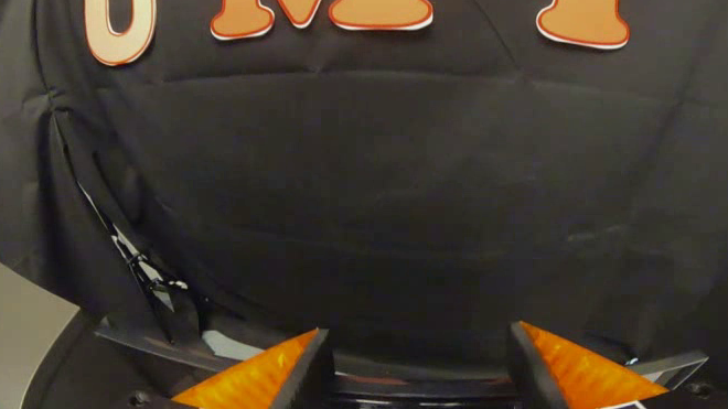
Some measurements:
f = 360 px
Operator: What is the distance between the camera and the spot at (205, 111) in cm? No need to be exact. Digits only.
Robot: 66
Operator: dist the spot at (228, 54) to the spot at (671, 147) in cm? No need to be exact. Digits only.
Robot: 84
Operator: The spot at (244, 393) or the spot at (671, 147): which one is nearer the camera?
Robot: spot at (244, 393)
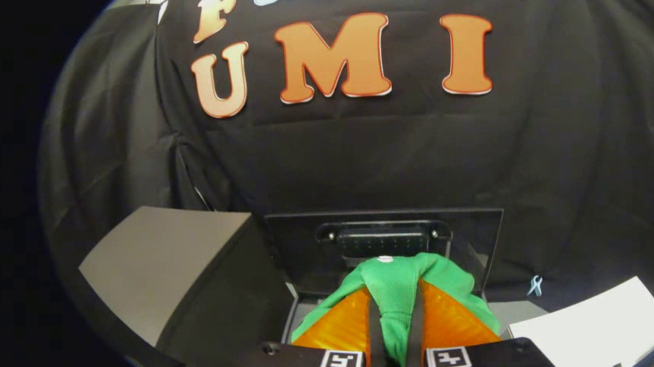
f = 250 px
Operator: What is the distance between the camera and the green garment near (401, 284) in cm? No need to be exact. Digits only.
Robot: 12
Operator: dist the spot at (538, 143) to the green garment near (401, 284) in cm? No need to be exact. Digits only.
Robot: 84
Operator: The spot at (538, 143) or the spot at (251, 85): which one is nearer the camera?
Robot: spot at (538, 143)
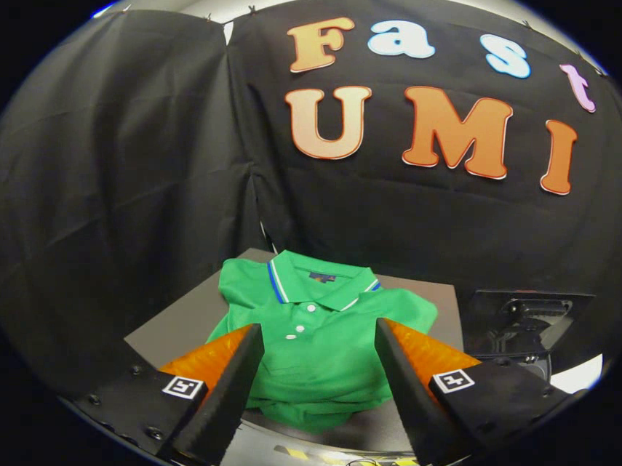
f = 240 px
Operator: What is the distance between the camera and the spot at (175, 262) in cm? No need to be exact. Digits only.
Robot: 80
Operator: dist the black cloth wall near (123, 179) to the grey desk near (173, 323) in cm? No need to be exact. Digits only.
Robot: 60
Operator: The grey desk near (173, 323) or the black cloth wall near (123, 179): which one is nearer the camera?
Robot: grey desk
